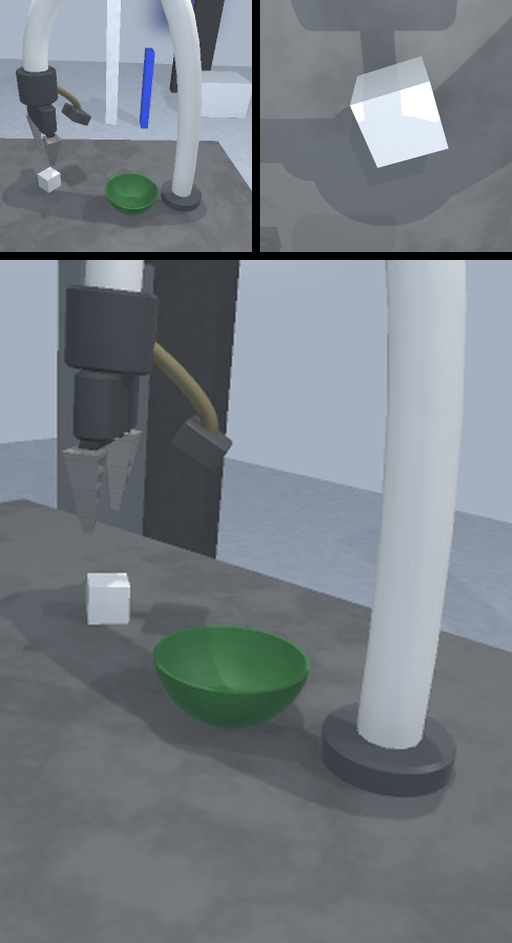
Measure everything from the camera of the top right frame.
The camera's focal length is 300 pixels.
> Straight-line distance, gripper fingertips to the block?
1. 1.4 inches
2. 2.3 inches
3. 3.8 inches
4. 6.4 inches
2
